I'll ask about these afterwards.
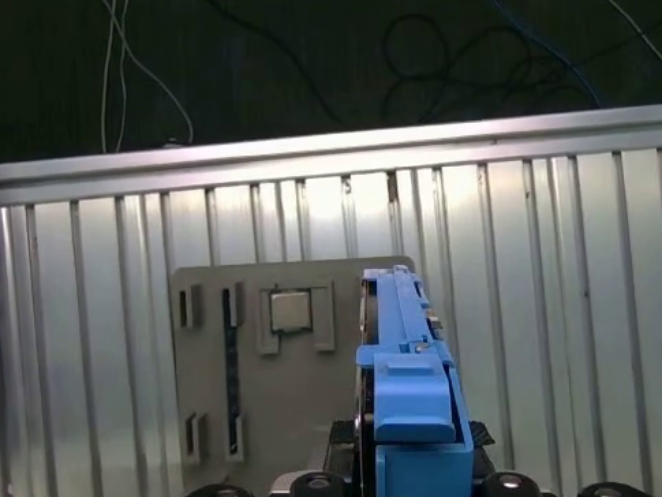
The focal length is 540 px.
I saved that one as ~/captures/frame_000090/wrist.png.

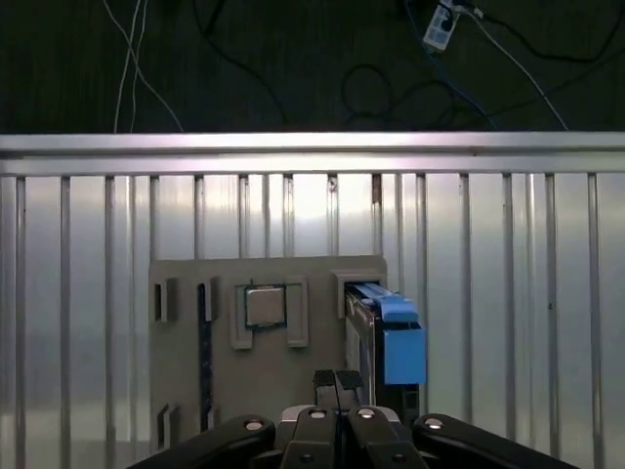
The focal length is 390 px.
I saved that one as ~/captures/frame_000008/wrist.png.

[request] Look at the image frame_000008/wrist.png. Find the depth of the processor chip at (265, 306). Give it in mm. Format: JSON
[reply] {"estimate_mm": 327}
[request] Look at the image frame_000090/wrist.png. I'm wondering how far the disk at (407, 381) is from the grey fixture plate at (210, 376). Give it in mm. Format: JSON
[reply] {"estimate_mm": 378}
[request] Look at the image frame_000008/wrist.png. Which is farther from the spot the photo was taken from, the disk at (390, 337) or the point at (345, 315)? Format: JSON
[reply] {"estimate": "point at (345, 315)"}
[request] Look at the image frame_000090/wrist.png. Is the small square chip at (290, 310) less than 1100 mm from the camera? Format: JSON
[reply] {"estimate": true}
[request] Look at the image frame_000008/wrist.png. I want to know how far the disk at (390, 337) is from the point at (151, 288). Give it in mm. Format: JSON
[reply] {"estimate_mm": 210}
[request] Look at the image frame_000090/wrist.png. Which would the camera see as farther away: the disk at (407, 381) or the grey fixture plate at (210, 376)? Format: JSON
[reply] {"estimate": "grey fixture plate"}
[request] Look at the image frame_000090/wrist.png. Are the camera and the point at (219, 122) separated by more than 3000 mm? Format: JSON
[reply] {"estimate": false}
